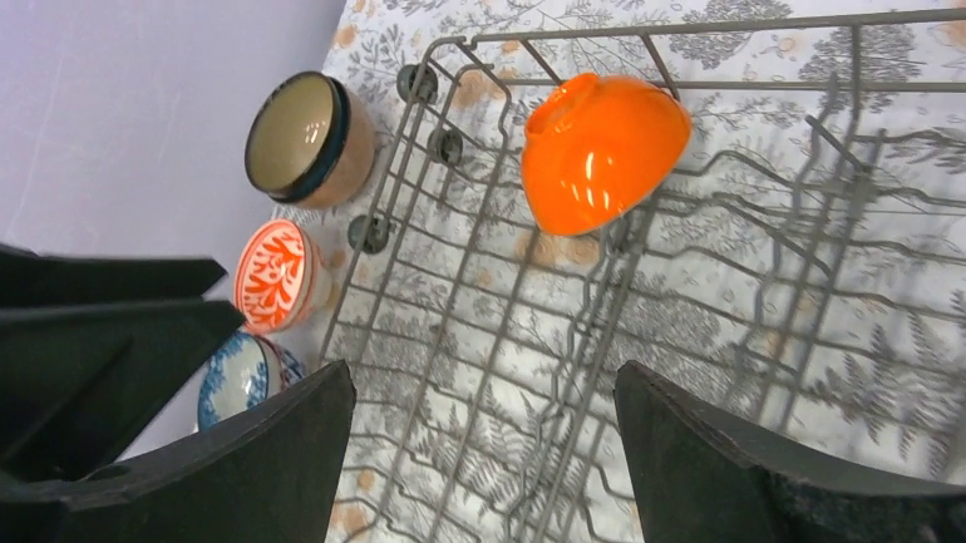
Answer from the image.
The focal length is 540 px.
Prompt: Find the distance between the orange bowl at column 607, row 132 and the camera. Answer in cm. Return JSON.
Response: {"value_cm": 30.9}

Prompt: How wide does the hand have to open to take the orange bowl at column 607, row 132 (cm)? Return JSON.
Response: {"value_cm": 10.1}

